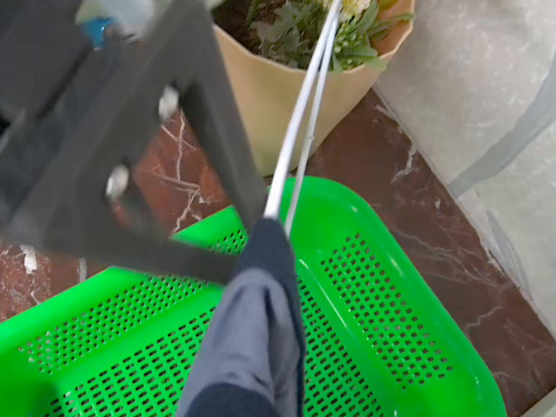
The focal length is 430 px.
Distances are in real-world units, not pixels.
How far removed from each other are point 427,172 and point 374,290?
8.22 inches

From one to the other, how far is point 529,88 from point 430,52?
0.385 ft

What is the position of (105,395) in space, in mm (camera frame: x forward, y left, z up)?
(356, 155, -156)

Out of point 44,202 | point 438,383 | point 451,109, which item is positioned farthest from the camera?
point 451,109

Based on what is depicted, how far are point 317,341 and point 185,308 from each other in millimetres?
133

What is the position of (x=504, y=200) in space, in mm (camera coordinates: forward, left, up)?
(532, -248, 6)

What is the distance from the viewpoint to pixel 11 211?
0.248 ft

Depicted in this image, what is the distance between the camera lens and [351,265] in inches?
16.49

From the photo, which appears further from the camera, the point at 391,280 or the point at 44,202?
the point at 391,280

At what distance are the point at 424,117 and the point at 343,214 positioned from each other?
23.9 centimetres

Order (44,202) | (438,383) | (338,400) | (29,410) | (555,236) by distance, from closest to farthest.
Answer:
(44,202) < (29,410) < (438,383) < (338,400) < (555,236)

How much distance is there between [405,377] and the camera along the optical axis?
0.409 m

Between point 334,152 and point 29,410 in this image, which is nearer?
point 29,410

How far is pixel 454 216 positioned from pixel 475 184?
4.7cm

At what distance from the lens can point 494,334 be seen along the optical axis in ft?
1.604

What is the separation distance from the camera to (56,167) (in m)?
0.080

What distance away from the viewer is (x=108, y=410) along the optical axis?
352mm

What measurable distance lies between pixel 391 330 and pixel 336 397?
0.078 meters

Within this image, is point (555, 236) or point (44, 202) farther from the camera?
point (555, 236)

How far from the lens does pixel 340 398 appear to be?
16.15 inches

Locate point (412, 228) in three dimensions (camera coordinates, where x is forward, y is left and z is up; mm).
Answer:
(521, -147, -23)

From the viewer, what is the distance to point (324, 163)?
0.531 meters

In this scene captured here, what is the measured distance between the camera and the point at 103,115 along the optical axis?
86 mm
